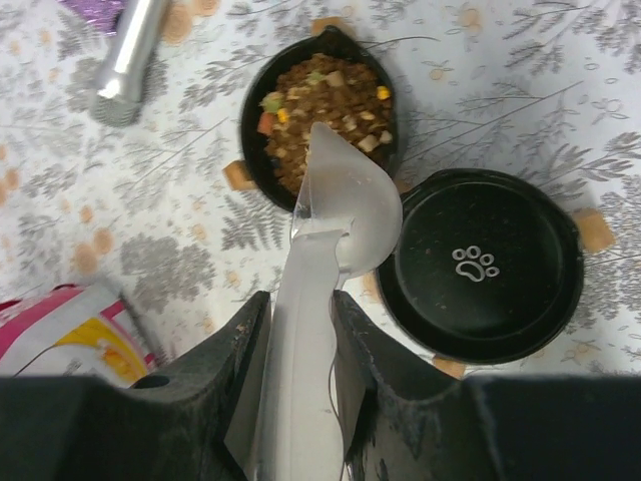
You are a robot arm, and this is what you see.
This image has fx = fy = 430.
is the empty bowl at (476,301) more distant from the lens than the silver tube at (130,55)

no

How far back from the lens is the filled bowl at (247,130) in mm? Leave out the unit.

340

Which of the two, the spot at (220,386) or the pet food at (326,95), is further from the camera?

pet food at (326,95)

